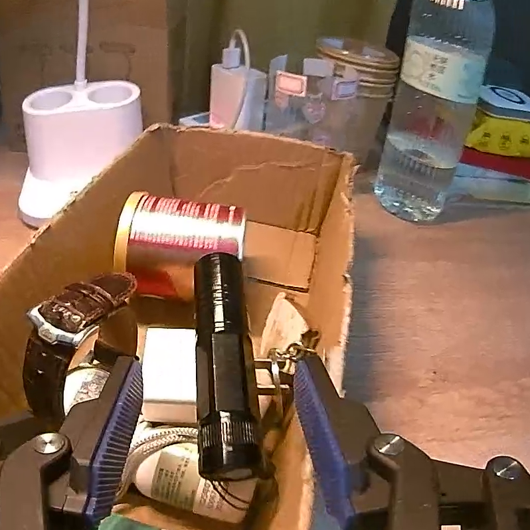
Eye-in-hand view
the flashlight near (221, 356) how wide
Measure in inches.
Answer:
0.7 in.
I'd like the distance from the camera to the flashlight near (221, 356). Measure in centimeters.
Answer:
13.4 cm.
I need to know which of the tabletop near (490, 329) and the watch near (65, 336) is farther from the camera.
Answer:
The tabletop.
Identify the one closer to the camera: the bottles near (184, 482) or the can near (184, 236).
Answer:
The bottles.
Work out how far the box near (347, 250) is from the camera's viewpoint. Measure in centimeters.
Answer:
16.3 cm.
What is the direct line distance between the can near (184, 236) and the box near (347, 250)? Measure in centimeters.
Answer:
7.2 cm.
